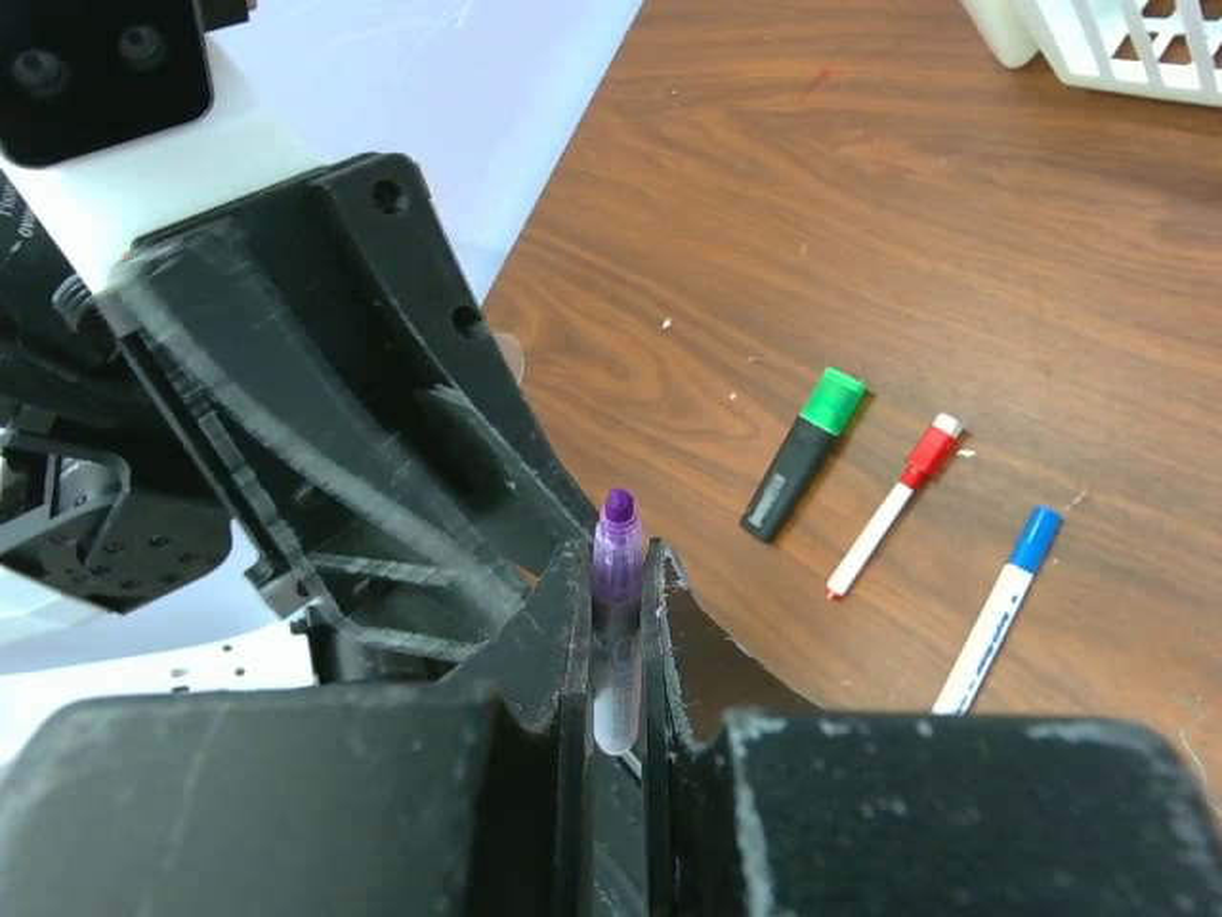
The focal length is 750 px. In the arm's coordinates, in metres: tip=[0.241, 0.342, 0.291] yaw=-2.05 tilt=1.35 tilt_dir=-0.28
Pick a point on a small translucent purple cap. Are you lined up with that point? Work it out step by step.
Small translucent purple cap: pixel (621, 507)
Where the gripper would land if it went straight down: (1005, 686)
Offset right in the image ~ 0.018 m (as if seen from straight overhead; perspective puts the point's pixel left of the landing spot)
Offset up in the image ~ 0.002 m
Image right, in the arm's axes = (cos(yaw), sin(yaw)) = (cos(-2.05), sin(-2.05)) = (-0.461, -0.887)
Image up, in the arm's axes = (-sin(yaw), cos(yaw)) = (0.887, -0.461)
Move = offset right * image right + offset up * image up = 0.018 * (-0.461, -0.887) + 0.002 * (0.887, -0.461) = (-0.007, -0.017) m
Goal = tip + move = (0.241, 0.342) + (-0.007, -0.017) = (0.234, 0.325) m
Distance to move = sqrt((-0.007)**2 + (-0.017)**2) = 0.018 m
Lined up (within 0.02 m)? 0.018 < 0.02, so yes
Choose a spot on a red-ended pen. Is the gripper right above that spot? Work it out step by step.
Red-ended pen: pixel (944, 430)
Where the gripper would land if it went straight down: (1005, 686)
Offset right in the image ~ -0.002 m
Offset up in the image ~ 0.123 m
Image right, in the arm's axes = (cos(yaw), sin(yaw)) = (cos(-2.05), sin(-2.05)) = (-0.461, -0.887)
Image up, in the arm's axes = (-sin(yaw), cos(yaw)) = (0.887, -0.461)
Move = offset right * image right + offset up * image up = -0.002 * (-0.461, -0.887) + 0.123 * (0.887, -0.461) = (0.110, -0.055) m
Goal = tip + move = (0.241, 0.342) + (0.110, -0.055) = (0.351, 0.287) m
Distance to move = sqrt(0.110**2 + (-0.055)**2) = 0.123 m
Lined up (within 0.02 m)? 0.123 >= 0.02, so no
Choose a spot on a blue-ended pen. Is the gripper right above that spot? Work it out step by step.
Blue-ended pen: pixel (1033, 545)
Where the gripper would land if it went straight down: (1005, 686)
Offset right in the image ~ 0.025 m
Offset up in the image ~ 0.059 m
Image right, in the arm's axes = (cos(yaw), sin(yaw)) = (cos(-2.05), sin(-2.05)) = (-0.461, -0.887)
Image up, in the arm's axes = (-sin(yaw), cos(yaw)) = (0.887, -0.461)
Move = offset right * image right + offset up * image up = 0.025 * (-0.461, -0.887) + 0.059 * (0.887, -0.461) = (0.041, -0.049) m
Goal = tip + move = (0.241, 0.342) + (0.041, -0.049) = (0.282, 0.293) m
Distance to move = sqrt(0.041**2 + (-0.049)**2) = 0.064 m
Lined up (within 0.02 m)? 0.064 >= 0.02, so no
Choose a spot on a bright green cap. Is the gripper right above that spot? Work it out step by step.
Bright green cap: pixel (829, 409)
Where the gripper would land if it went straight down: (1005, 686)
Offset right in the image ~ -0.058 m
Offset up in the image ~ 0.151 m
Image right, in the arm's axes = (cos(yaw), sin(yaw)) = (cos(-2.05), sin(-2.05)) = (-0.461, -0.887)
Image up, in the arm's axes = (-sin(yaw), cos(yaw)) = (0.887, -0.461)
Move = offset right * image right + offset up * image up = -0.058 * (-0.461, -0.887) + 0.151 * (0.887, -0.461) = (0.161, -0.018) m
Goal = tip + move = (0.241, 0.342) + (0.161, -0.018) = (0.402, 0.324) m
Distance to move = sqrt(0.161**2 + (-0.018)**2) = 0.162 m
Lined up (within 0.02 m)? 0.162 >= 0.02, so no
